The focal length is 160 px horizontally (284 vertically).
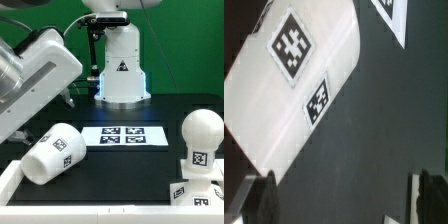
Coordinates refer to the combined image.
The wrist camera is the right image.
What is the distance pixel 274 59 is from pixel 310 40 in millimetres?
27

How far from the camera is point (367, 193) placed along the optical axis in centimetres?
25.9

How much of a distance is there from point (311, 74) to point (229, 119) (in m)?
0.058

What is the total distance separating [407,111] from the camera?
0.346 meters

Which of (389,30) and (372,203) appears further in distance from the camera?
(389,30)

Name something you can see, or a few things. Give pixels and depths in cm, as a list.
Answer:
- shade (284,90): 11.4 cm

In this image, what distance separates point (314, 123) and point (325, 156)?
0.076 metres

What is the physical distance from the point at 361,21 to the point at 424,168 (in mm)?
260

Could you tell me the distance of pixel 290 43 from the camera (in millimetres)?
117

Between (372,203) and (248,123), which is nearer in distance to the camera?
(248,123)

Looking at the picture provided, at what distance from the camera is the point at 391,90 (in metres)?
0.313

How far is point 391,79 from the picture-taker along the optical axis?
315 millimetres

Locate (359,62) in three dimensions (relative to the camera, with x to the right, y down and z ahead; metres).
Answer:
(0.036, -0.044, 0.261)

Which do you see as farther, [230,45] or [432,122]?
[432,122]

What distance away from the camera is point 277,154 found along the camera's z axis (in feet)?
0.386

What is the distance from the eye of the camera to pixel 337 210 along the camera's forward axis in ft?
0.726

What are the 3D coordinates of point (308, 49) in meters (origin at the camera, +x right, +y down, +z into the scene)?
(-0.022, -0.026, 0.120)

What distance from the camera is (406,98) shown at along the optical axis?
34.6 centimetres
